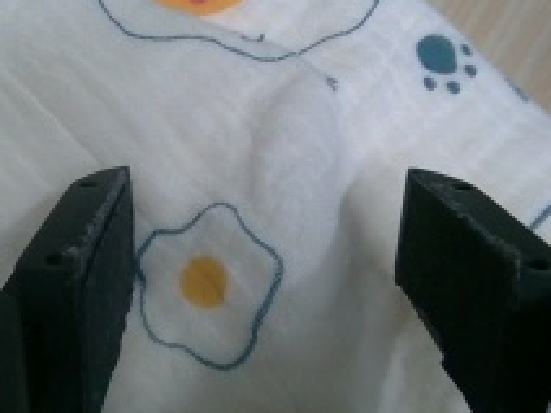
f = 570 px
distance camera to the cloth located at <240, 154> (centimeters): 10.5
point <219, 141> z distance from camera (centimeters): 10.5
point <79, 84> observed depth (centimeters): 10.1
depth reading for point <411, 237> (centimeters): 9.4
sensor-to-point <476, 206> distance (centimeters): 8.5
greater camera distance (point <230, 305>, point <115, 203>): point <230, 305>
